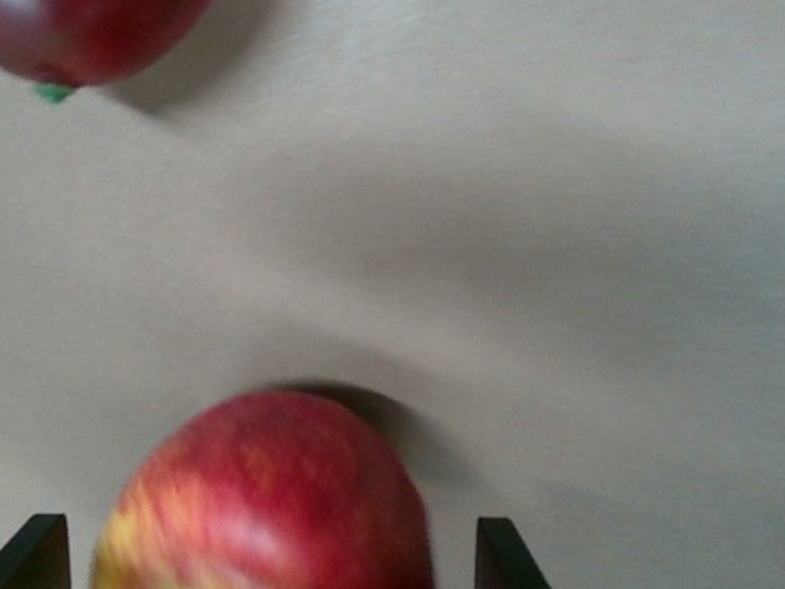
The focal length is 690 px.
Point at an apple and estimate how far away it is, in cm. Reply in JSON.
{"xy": [260, 584], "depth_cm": 12.3}
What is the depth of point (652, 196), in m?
0.151
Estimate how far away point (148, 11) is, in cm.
12.5
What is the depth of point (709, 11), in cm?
14.0
